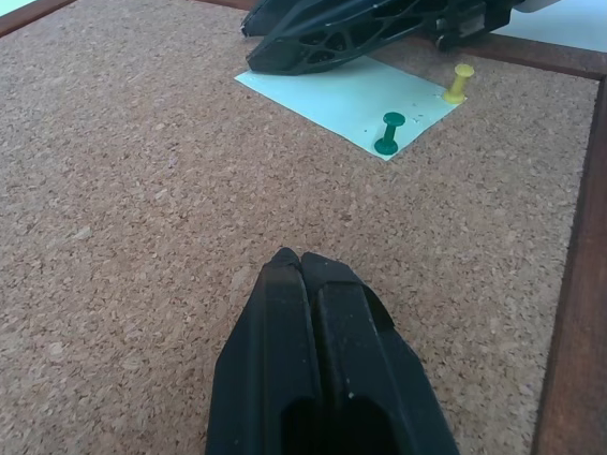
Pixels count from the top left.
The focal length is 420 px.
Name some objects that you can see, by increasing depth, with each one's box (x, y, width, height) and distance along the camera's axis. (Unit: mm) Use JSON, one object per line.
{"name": "green push pin", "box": [374, 112, 31, 44], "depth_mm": 135}
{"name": "yellow push pin", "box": [442, 63, 32, 41], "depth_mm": 143}
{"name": "light green paper", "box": [236, 57, 220, 103], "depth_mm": 154}

